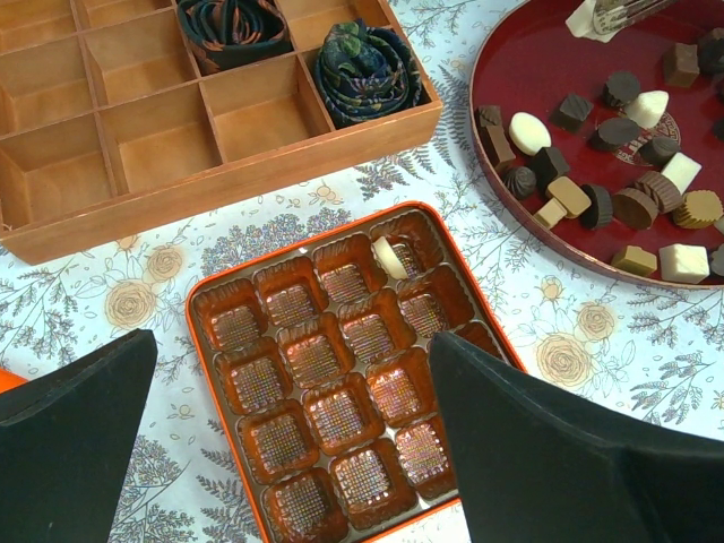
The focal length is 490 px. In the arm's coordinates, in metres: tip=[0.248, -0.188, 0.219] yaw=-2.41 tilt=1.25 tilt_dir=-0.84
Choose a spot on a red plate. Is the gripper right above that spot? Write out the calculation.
Red plate: at (539, 65)
Going straight down, the gripper lands at: (301, 405)
Gap right in the image ≈ 0.218 m
Gap up in the image ≈ 0.304 m
Image right, in the arm's axes = (cos(yaw), sin(yaw)) = (cos(-2.41), sin(-2.41)) = (-0.744, -0.668)
Image up, in the arm's axes = (-sin(yaw), cos(yaw)) = (0.668, -0.744)
Move = gap right · image right + gap up · image up = 0.218 · (-0.744, -0.668) + 0.304 · (0.668, -0.744) = (0.041, -0.372) m
Goal = tip + move = (0.248, -0.188) + (0.041, -0.372) = (0.289, -0.560) m
Length of the move = √(0.041² + (-0.372)²) = 0.374 m
Lined up (within 0.02 m)? 0.374 ≥ 0.02, so no
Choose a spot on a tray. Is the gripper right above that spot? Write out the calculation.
Tray: at (312, 328)
Going straight down, the gripper lands at: (301, 405)
Gap right in the image ≈ 0.008 m
Gap up in the image ≈ 0.055 m
Image right, in the arm's axes = (cos(yaw), sin(yaw)) = (cos(-2.41), sin(-2.41)) = (-0.744, -0.668)
Image up, in the arm's axes = (-sin(yaw), cos(yaw)) = (0.668, -0.744)
Move = gap right · image right + gap up · image up = 0.008 · (-0.744, -0.668) + 0.055 · (0.668, -0.744) = (0.031, -0.046) m
Goal = tip + move = (0.248, -0.188) + (0.031, -0.046) = (0.279, -0.234) m
Length of the move = √(0.031² + (-0.046)²) = 0.055 m
Lined up (within 0.02 m)? 0.055 ≥ 0.02, so no
